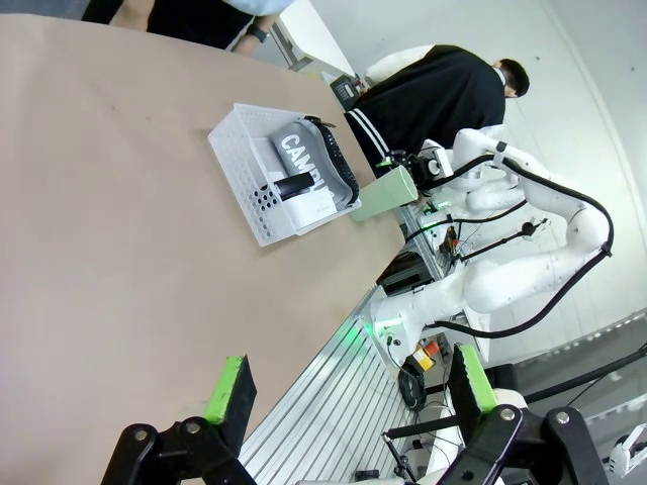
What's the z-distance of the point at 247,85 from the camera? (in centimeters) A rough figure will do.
about 70 cm

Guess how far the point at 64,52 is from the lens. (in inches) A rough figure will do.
about 13 in

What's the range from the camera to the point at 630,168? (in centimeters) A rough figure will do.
about 217 cm

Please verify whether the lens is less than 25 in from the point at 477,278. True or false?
false

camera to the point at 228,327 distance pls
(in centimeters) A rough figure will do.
about 43 cm

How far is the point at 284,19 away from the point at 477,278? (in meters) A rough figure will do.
about 1.06 m

